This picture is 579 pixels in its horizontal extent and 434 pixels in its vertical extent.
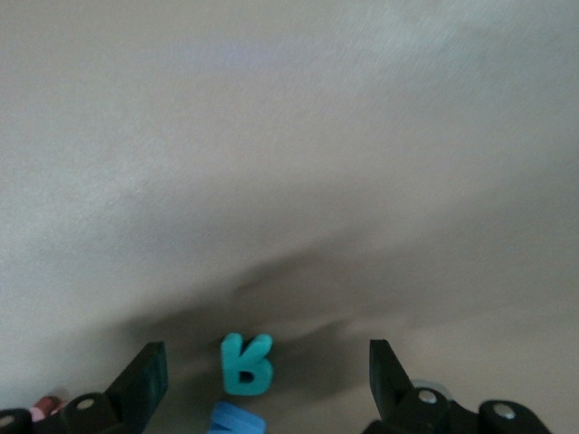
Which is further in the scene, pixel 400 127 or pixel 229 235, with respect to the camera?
pixel 229 235

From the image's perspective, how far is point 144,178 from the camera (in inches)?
6.81

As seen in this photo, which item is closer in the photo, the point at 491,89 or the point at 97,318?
the point at 491,89

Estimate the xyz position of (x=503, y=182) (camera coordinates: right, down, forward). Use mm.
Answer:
(96, -16, 158)

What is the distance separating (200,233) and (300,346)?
81 mm

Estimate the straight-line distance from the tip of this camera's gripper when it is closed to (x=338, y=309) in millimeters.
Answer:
41

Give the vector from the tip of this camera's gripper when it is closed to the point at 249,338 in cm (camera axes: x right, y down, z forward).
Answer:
(-1.2, 0.6, 2.6)

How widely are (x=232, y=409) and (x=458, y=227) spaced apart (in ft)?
0.518

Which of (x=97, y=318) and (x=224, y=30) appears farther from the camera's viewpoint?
(x=97, y=318)

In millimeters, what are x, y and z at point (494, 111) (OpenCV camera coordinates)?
(88, -47, 151)

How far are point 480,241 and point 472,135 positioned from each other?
5.0 centimetres

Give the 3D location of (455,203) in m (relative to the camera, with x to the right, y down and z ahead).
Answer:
(0.076, -0.007, 0.162)

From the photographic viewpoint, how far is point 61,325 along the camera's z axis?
20.0 cm

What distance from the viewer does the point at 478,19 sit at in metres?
0.143

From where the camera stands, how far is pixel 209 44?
0.509 feet

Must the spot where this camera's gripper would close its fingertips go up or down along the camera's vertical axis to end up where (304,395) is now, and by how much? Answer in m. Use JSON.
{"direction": "down", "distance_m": 0.040}

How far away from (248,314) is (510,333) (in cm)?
13.4

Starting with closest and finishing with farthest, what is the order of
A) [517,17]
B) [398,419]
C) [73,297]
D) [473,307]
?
[398,419] < [517,17] < [473,307] < [73,297]

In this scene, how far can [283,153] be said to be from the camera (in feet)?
0.537

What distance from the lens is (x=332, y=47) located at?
151mm

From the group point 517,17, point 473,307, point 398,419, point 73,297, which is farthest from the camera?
point 73,297

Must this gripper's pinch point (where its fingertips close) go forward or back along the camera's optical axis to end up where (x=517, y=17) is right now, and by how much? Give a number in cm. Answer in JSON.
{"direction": "back", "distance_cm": 2.2}

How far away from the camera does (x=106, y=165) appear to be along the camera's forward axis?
0.568 feet

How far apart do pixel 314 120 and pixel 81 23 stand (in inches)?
4.51

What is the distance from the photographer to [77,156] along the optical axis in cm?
17.3

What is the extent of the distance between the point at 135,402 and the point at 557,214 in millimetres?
191

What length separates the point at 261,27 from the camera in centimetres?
15.1
